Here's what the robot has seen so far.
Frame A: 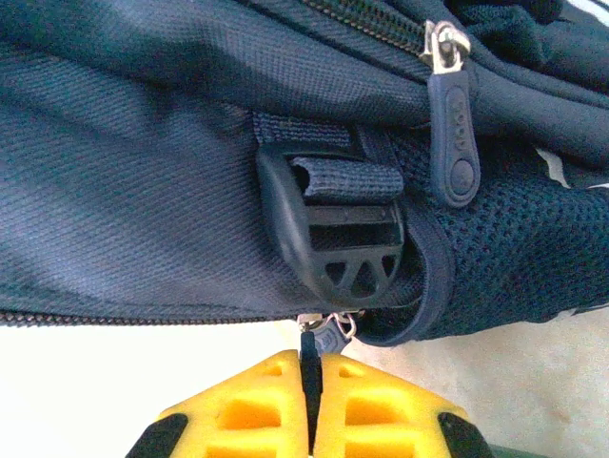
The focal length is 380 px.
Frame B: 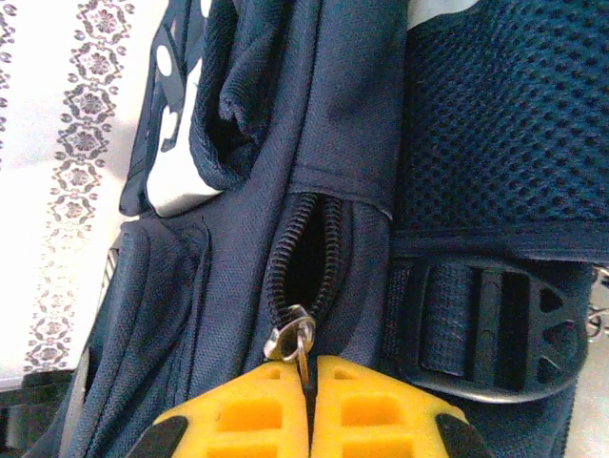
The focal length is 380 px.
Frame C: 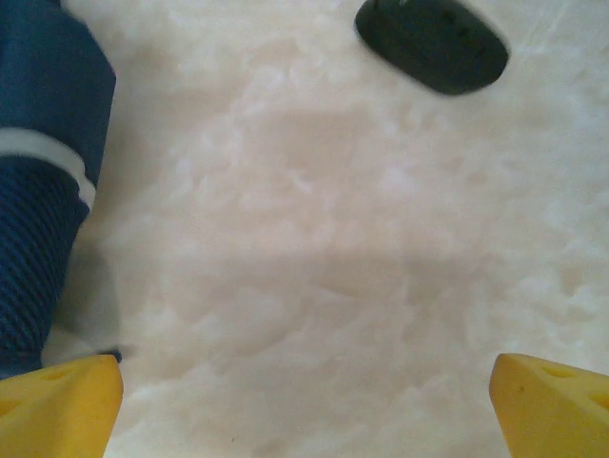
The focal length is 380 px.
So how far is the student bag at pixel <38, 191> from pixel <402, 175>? approx. 6.3 inches
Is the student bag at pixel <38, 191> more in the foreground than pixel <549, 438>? no
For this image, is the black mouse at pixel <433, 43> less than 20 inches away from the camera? yes
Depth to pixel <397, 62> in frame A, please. approx. 3.4 inches
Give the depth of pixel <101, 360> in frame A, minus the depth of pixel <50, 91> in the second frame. -12.8 inches
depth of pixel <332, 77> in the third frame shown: approx. 9.1 inches
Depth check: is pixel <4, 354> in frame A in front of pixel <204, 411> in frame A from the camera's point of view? no
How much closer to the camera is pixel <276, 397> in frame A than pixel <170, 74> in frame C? 6.6 inches
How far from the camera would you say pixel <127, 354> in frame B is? approx. 4.3 inches
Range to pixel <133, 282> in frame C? approx. 6.8 inches
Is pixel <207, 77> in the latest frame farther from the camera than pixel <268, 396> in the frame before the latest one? yes
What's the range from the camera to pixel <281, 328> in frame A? approx. 8.4 inches
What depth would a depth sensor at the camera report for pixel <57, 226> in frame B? approx. 24.2 inches
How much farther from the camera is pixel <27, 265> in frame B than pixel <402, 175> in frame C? 16.5 inches
